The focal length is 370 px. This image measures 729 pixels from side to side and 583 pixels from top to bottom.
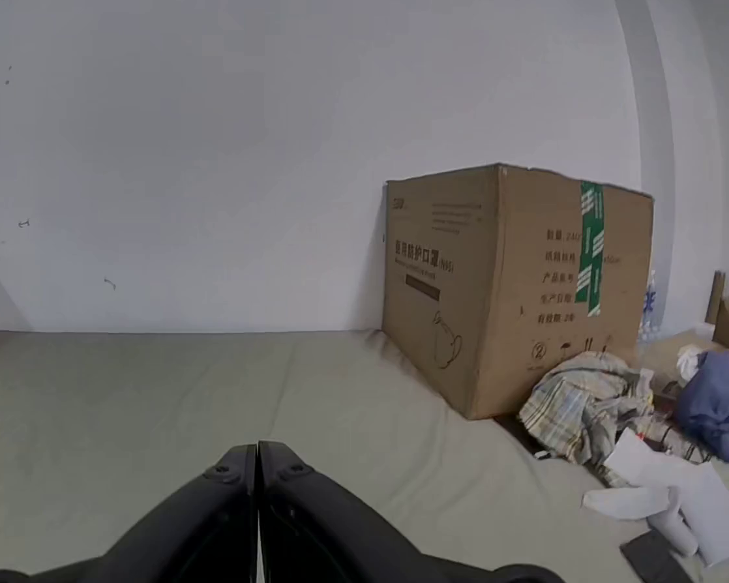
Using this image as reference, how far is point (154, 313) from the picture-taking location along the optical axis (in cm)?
106.4

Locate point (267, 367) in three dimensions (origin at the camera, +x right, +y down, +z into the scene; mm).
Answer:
(-239, 194, 900)

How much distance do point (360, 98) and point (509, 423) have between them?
3.264ft

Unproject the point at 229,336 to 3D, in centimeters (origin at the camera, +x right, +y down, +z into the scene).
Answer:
(-41.5, 14.4, 109.6)

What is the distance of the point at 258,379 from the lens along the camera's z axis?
32.31 inches

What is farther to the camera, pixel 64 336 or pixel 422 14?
pixel 422 14

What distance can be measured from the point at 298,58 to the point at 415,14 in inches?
18.03

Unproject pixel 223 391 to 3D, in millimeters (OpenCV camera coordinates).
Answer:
(-299, 222, 746)

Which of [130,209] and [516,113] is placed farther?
[516,113]

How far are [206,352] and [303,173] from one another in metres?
0.61

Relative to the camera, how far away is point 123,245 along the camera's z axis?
3.251 ft

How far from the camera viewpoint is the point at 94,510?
13.66 inches

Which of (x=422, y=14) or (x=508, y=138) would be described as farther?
(x=508, y=138)

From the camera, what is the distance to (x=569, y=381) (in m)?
0.65

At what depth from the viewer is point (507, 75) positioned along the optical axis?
46.77 inches

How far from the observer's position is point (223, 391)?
746 mm

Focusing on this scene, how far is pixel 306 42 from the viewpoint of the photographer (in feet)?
3.29

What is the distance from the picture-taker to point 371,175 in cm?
115.9

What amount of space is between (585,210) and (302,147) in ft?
2.65

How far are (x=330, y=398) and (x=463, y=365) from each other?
0.29m
